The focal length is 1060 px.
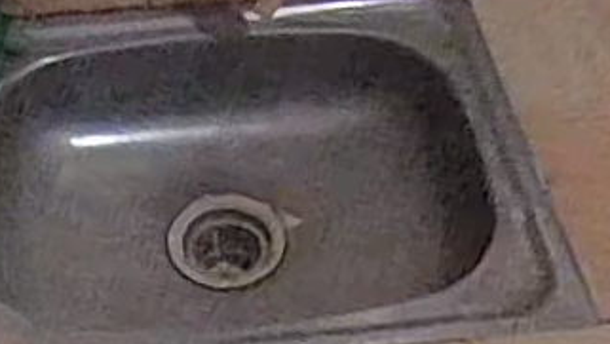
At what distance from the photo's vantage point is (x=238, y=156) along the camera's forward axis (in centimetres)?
100.6

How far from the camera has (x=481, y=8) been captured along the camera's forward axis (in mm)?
1035

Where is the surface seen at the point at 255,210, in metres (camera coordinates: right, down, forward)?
(-0.046, 0.036, 0.995)

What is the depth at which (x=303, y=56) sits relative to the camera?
99.8cm

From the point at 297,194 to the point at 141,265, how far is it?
0.524 ft

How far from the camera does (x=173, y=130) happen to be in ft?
3.303

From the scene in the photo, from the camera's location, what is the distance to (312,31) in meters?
0.999

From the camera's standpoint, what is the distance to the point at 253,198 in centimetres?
99.8

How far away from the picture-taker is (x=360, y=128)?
3.270 ft

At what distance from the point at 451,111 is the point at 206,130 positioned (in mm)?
226

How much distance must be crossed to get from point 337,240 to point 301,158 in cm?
8.6

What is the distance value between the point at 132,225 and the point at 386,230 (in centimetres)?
23.3

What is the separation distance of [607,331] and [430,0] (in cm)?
38.3

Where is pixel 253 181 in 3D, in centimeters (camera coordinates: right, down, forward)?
(-4.9, 0.9, 100.2)

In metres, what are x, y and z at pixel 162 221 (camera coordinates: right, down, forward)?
(-0.133, 0.046, 0.983)

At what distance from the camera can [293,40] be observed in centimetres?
99.5

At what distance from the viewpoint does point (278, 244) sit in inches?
38.80

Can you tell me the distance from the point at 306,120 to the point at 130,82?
0.557 ft
